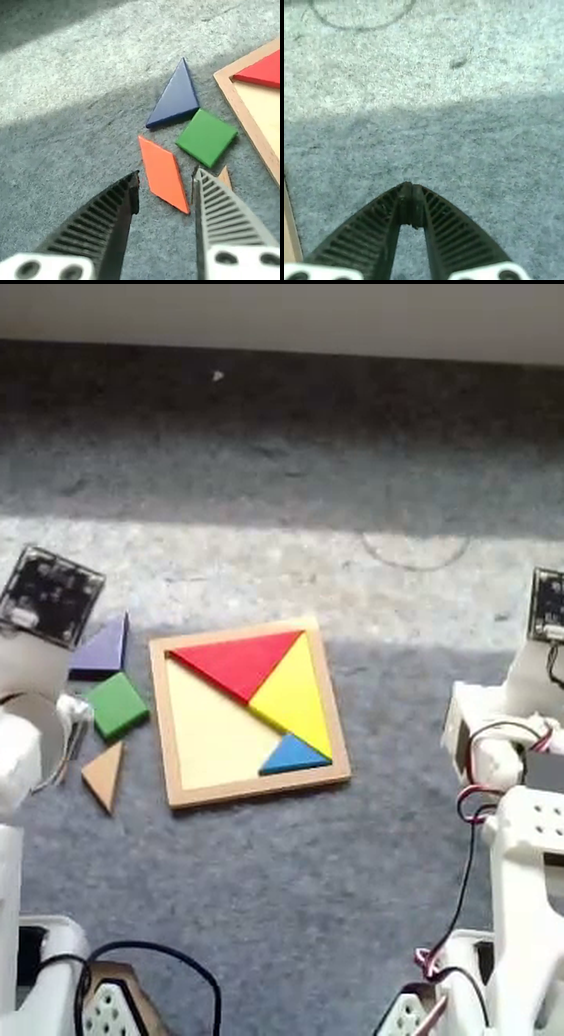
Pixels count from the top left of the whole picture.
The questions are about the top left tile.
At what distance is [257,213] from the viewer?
0.628 feet

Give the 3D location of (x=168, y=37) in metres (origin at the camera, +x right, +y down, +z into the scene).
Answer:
(0.026, -0.092, 0.238)

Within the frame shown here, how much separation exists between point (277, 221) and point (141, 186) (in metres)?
0.106

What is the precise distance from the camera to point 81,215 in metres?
0.098

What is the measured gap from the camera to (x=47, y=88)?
0.269 m

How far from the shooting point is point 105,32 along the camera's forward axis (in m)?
0.259

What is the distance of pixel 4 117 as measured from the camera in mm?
280

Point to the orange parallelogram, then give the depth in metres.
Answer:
(164, 173), 0.208 metres

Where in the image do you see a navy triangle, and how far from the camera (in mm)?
[174, 96], 216 mm

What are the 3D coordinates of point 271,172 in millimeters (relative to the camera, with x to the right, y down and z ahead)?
(94, 24, 185)

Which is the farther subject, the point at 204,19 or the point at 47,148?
the point at 47,148

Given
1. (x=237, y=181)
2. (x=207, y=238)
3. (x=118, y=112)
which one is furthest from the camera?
(x=118, y=112)

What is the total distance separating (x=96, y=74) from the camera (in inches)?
10.01

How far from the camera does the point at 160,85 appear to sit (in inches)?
9.12

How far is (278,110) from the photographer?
195 millimetres

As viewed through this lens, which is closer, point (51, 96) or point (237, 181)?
point (237, 181)

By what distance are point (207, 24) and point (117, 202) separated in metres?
0.186

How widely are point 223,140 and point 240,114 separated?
2.3 centimetres

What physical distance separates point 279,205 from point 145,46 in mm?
173
